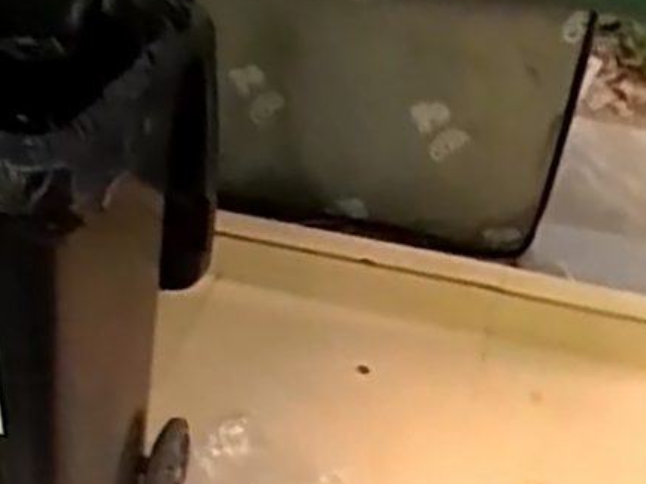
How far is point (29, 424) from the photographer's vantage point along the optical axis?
4.288 feet

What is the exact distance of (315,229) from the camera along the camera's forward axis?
2348mm

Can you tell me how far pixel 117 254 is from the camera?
5.337 feet

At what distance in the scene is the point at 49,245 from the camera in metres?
1.150

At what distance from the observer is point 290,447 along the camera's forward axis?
6.793ft

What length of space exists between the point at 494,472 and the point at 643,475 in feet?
0.968

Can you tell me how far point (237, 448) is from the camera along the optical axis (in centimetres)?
187.1

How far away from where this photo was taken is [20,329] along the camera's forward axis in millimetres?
1239

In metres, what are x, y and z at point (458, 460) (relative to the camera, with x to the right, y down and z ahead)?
(0.243, 0.393, 2.029)

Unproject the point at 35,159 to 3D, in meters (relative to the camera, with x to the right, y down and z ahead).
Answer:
(-0.272, -0.079, 1.049)

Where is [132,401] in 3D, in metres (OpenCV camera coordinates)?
(-0.302, 0.251, 1.749)

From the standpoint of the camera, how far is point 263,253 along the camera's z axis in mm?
2296

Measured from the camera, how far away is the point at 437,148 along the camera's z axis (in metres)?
2.377

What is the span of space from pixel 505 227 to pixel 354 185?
338 mm
